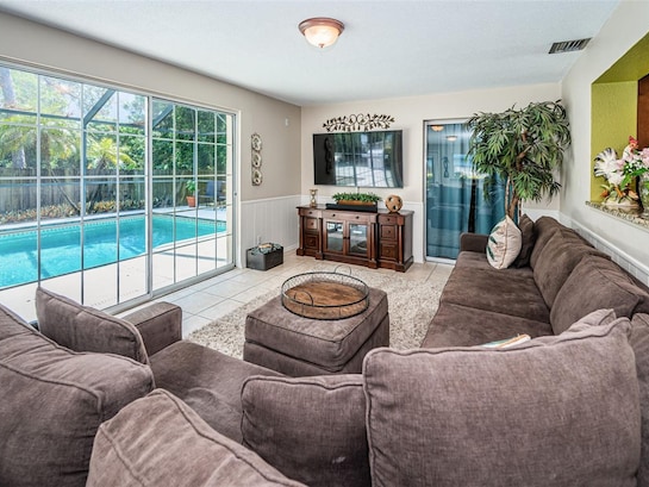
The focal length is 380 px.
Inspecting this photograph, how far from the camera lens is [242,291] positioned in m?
4.30

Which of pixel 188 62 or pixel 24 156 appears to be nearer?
pixel 24 156

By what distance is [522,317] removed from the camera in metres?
2.31

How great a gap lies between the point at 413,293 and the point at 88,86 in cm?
372

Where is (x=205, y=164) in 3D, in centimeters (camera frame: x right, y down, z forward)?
(-145, -96, 465)

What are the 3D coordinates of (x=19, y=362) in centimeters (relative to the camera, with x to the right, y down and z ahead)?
(-70, 27, 86)

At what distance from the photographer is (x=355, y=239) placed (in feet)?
18.5

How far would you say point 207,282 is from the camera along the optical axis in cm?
461

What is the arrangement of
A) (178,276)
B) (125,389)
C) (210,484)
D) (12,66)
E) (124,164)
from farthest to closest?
(178,276)
(124,164)
(12,66)
(125,389)
(210,484)

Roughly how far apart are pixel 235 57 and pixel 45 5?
1.54 m

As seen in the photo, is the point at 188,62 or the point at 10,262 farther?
the point at 188,62

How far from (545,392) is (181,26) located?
3.30 meters

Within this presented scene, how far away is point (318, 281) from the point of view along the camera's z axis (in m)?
2.87

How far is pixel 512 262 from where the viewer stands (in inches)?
134

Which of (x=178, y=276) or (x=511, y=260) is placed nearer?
(x=511, y=260)

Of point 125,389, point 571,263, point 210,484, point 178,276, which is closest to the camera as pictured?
point 210,484

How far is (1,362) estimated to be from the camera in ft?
2.84

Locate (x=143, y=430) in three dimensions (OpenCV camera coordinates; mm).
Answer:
(-307, 317, 644)

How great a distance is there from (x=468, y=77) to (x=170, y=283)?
4.15 m

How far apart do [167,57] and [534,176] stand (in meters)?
4.04

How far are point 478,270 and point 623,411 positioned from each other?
2.61 meters

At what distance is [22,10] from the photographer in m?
2.60

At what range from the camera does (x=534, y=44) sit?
3.40 metres
